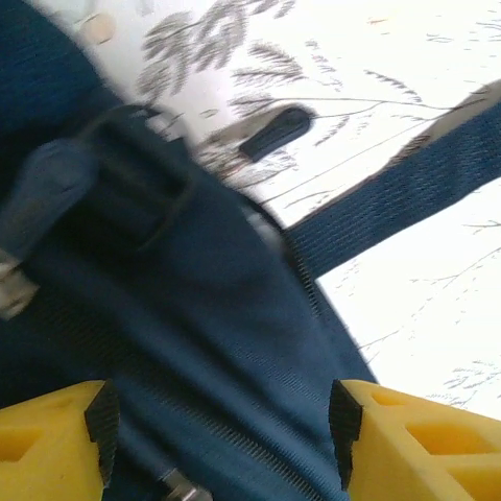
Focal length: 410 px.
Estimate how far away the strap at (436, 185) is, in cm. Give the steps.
Real size ≈ 2.5 cm
Endpoints: (414, 149), (449, 205)
Size in pixels = √((449 - 414)² + (205 - 149)²) = 66 px
Distance = focal length × real size / size in pixels = 410 × 2.5 / 66 = 15.5 cm
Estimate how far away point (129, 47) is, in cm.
14.6
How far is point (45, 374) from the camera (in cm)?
10.4
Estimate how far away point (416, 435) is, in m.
0.072
